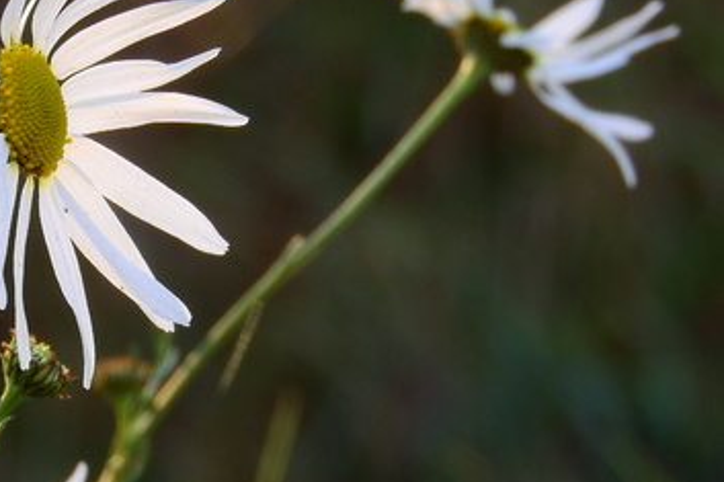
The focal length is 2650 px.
Input: Estimate, in the real 3D scene, the distance from the yellow disc floret at (29, 109) to the green stem at (267, 290). Answer in a sentence.
Output: A straight line from the yellow disc floret at (29, 109) to the green stem at (267, 290) would be 72 millimetres long.
Input: I'm about to grab the drooping petal at (144, 195). How wide is it? Answer in a sentence.
Output: For the drooping petal at (144, 195), the width is 4 millimetres.
Input: How far does the white petal at (68, 273) extend at its longest? Answer in a sentence.
Output: The estimated length of the white petal at (68, 273) is 17 millimetres.
Input: Compare the depth of the yellow disc floret at (29, 109) and the green stem at (267, 290). Which is farther? Answer in a sentence.
Output: As for the yellow disc floret at (29, 109) and the green stem at (267, 290), the farther away is the green stem.
Input: distance from camera to the drooping petal at (144, 195)? Answer in a sentence.
Output: In camera coordinates, the drooping petal at (144, 195) has a depth of 231 millimetres.
